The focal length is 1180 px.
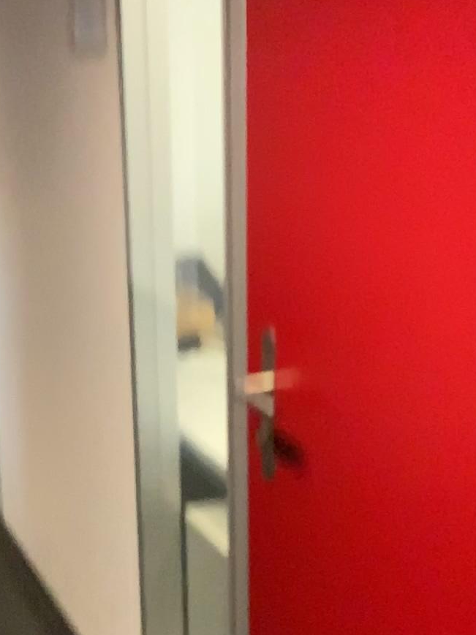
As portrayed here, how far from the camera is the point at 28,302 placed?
2818 millimetres

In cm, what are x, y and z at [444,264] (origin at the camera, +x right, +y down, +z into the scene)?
(22, -6, 127)

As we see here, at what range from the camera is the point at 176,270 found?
89.0 inches

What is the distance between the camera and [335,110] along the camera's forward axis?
143cm

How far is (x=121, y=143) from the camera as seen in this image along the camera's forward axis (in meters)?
2.14

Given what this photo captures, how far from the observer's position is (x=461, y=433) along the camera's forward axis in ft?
4.20

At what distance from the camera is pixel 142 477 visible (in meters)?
2.33

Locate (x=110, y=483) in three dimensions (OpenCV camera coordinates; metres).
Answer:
(-0.27, 0.35, 2.45)

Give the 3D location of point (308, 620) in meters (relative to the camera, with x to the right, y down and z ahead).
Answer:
(0.10, 0.44, 1.70)

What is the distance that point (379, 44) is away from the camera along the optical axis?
1.33m

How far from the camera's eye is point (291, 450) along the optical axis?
168 centimetres

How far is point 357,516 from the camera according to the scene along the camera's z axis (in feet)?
4.97
